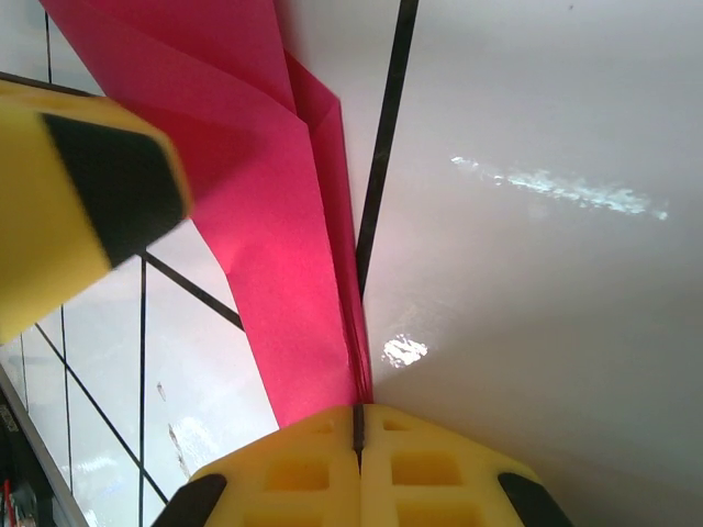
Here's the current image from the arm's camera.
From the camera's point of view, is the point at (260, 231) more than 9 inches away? No.
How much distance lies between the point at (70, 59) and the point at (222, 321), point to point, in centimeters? 14.0
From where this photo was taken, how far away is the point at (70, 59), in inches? 7.1
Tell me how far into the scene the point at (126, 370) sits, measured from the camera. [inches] 7.4
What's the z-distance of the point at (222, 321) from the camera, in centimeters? 12.9
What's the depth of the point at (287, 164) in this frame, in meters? 0.094
